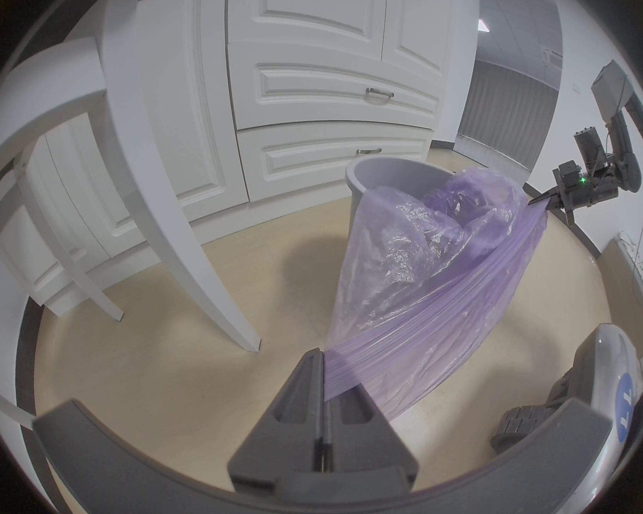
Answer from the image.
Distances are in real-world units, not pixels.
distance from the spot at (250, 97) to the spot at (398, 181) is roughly 33.9 centimeters
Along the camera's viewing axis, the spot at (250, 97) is 28.5 centimeters out.
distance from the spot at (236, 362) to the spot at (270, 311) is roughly 11.2 centimeters
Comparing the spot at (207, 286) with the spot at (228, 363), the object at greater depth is the spot at (228, 363).
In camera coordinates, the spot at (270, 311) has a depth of 33.5 centimeters.
